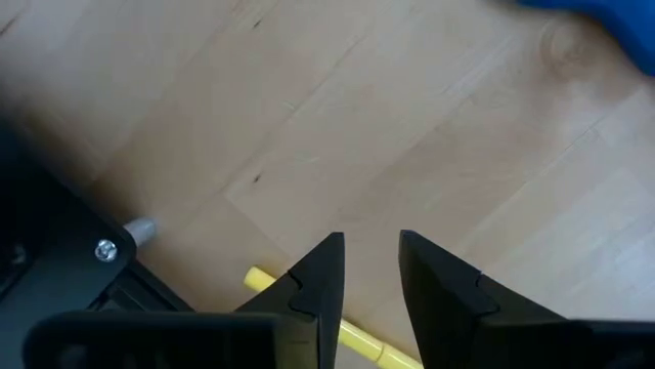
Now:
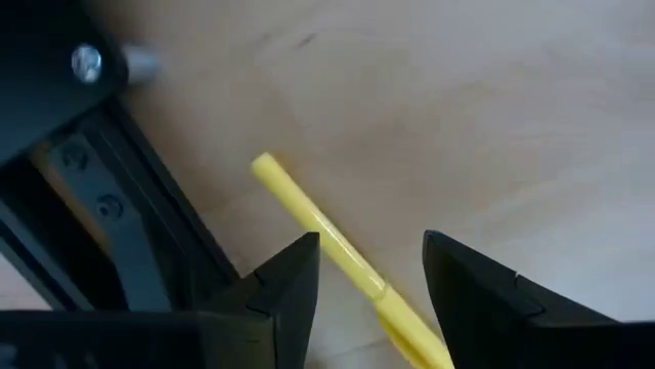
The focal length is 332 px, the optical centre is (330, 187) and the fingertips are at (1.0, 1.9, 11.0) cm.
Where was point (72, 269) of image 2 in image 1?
out of view
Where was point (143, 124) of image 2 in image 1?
[158, 271]
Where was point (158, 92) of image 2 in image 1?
[164, 243]
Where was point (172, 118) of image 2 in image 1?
[178, 260]
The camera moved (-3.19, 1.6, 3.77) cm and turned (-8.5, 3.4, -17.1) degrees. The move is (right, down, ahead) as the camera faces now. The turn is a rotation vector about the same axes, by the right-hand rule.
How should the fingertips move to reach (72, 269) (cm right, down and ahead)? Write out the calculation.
Same point in image 1: out of view, so can't triangulate
Depth by eye ≈ 14.9 cm
Right of the camera ≈ -11.8 cm
Down from the camera ≈ 3.7 cm
Offset = (right, down, depth) - fingertips = (-11.8, 3.7, 14.9) - (1.0, 1.9, 11.0) = (-12.8, 1.8, 3.9) cm
If I closed now, would that point be between the fingertips? no
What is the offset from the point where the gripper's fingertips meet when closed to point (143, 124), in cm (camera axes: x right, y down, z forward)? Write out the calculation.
Same point in image 1: (158, 271)
Lens distortion: small
Corrected for the turn = (158, 271) rotated by (8.5, -3.4, 17.1) degrees = (125, 165)
Parallax in y = 165 - 124 = 41 px
Pixels from centre = 165 - 187 = -22 px
Depth = (focal length * move down - pixels from centre * move ahead) / parallax = (332 * 1.6 - (-22) * 3.77) / 41 = (531.2 - (-82.94)) / 41 = 614.14 / 41 = 15.0 cm
Right of the camera = (x - centre x) * depth / focal length = (143 - 330) * 15.0 / 332 = -8.4 cm
Down from the camera = (y - centre y) * depth / focal length = (124 - 187) * 15.0 / 332 = -2.8 cm
Offset = (right, down, depth) - fingertips = (-8.4, -2.8, 15.0) - (1.0, 1.9, 11.0) = (-9.4, -4.7, 4.0) cm
If I closed now, would that point be between the fingertips? no
